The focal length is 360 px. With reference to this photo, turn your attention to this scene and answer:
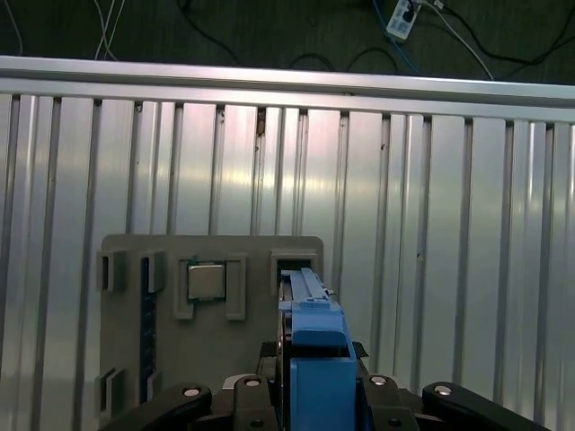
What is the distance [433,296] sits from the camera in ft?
1.103

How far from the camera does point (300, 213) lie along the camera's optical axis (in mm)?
340

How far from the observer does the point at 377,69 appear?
119.2cm

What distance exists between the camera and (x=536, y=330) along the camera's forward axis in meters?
0.335

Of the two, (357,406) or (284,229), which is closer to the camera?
(357,406)

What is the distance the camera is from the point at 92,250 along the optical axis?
34.0 cm

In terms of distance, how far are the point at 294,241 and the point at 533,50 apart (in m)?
1.347

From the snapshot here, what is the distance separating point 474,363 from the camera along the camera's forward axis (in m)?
0.334

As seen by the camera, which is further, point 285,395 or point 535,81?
point 535,81

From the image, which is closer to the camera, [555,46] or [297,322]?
[297,322]

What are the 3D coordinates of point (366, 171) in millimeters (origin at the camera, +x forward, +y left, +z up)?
(341, -77, 47)

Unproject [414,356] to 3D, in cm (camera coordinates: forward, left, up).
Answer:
(33.6, -12.2, -12.9)

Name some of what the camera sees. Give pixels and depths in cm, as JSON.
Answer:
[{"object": "small square chip", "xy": [206, 280], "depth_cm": 32.1}]

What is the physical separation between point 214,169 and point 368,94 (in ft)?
0.552

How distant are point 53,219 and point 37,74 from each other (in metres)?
0.144

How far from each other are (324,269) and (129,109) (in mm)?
243

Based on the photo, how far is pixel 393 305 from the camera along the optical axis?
337mm

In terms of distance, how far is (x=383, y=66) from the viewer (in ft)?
3.911
